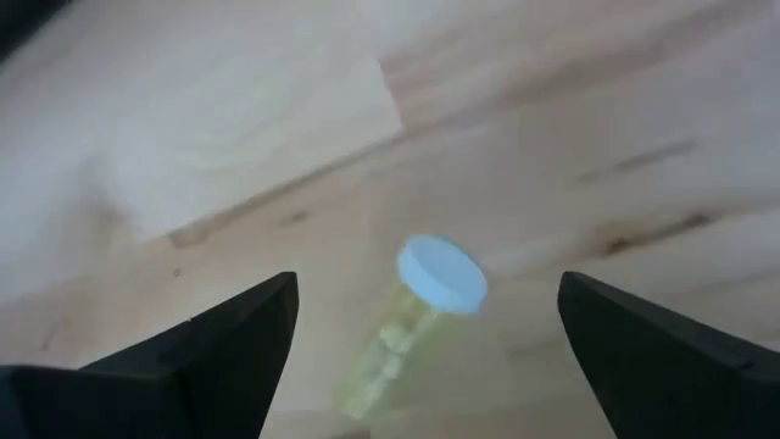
camera to the pale yellow-green medicine bottle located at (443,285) distance pls
13.0 centimetres

Need the left-right offset of the pale yellow-green medicine bottle wrt the fingertips.
right 0.6 centimetres

